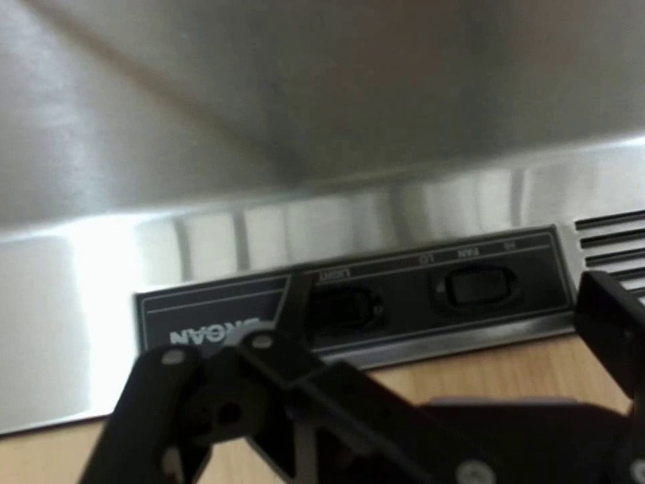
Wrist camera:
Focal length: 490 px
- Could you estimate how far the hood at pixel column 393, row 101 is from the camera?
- It's about 0.141 m away.
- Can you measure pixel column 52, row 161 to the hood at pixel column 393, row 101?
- roughly 0.100 m
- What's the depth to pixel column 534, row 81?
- The camera is 0.141 m from pixel column 534, row 81.
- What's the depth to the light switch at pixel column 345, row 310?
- About 0.166 m from the camera.
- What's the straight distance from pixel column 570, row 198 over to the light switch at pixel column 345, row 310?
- The distance is about 0.088 m.
